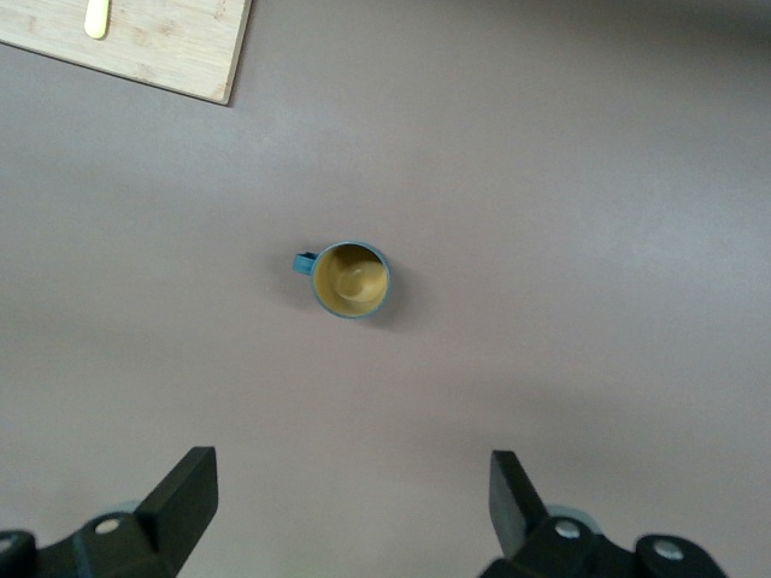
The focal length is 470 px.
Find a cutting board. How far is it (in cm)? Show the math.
Location: (175, 45)
Opposite edges: (34, 51), (239, 51)
Span in the image = 239 - 34 = 205 px
True span ≈ 24.8 cm
Distance = focal length · true span / span in the image = 470 · 24.8 / 205 = 56.9 cm
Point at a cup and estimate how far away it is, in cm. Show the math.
Location: (349, 273)
Opposite edges: (334, 245), (355, 318)
Span in the image = √((355 - 334)² + (318 - 245)²) = 76 px
True span ≈ 9.0 cm
Distance = focal length · true span / span in the image = 470 · 9.0 / 76 = 55.7 cm
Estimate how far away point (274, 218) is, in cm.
58.2
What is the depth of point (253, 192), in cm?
57.8
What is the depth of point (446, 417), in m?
0.607
